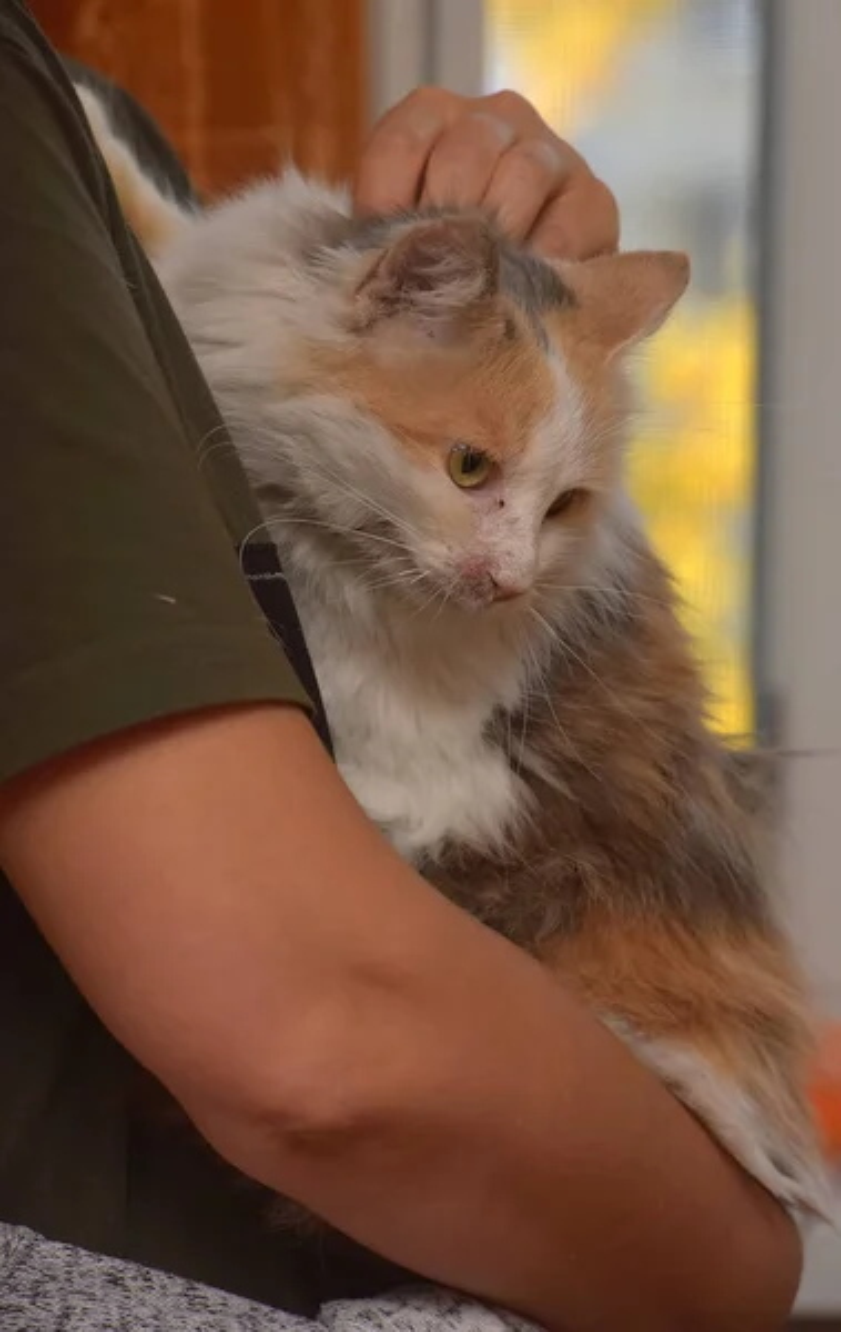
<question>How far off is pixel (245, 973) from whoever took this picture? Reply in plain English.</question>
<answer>The range from the camera to pixel (245, 973) is 517 millimetres.</answer>
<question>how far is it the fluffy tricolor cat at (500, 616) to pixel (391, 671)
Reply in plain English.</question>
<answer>distance from the fluffy tricolor cat at (500, 616) to pixel (391, 671) is roughly 44 millimetres</answer>
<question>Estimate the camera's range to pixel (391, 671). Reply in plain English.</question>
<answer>Pixel (391, 671) is at a depth of 725 millimetres.</answer>
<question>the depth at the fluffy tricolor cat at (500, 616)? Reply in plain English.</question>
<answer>The fluffy tricolor cat at (500, 616) is at a depth of 743 millimetres.</answer>
